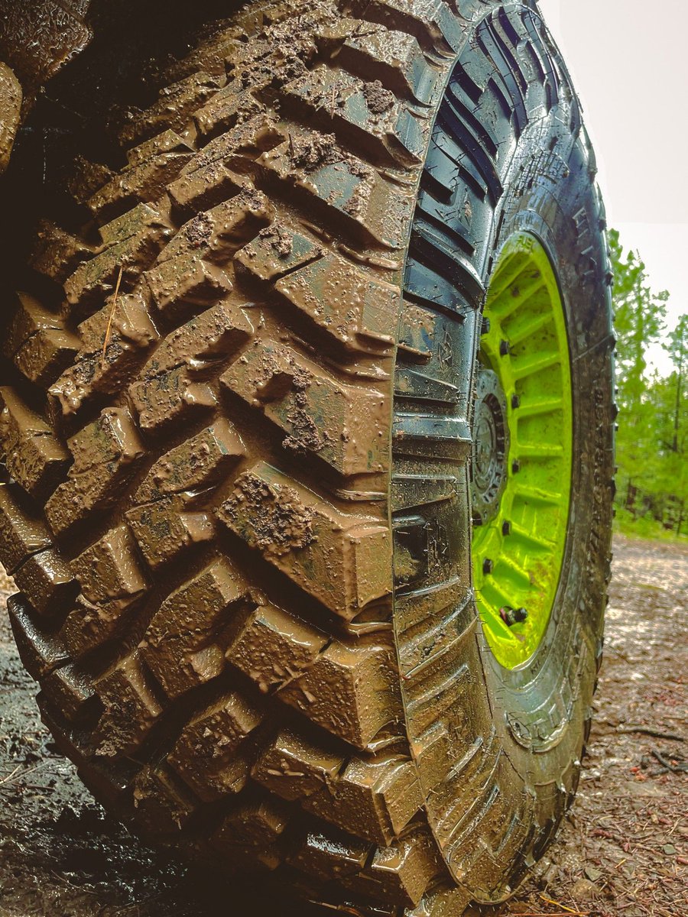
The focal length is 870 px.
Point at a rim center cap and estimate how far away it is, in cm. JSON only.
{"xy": [489, 448], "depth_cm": 83.6}
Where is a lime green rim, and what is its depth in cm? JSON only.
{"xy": [530, 449], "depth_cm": 92.3}
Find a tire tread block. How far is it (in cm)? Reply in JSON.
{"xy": [306, 528], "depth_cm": 46.4}
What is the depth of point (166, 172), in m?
0.53
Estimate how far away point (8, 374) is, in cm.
55.1
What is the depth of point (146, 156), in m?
0.55
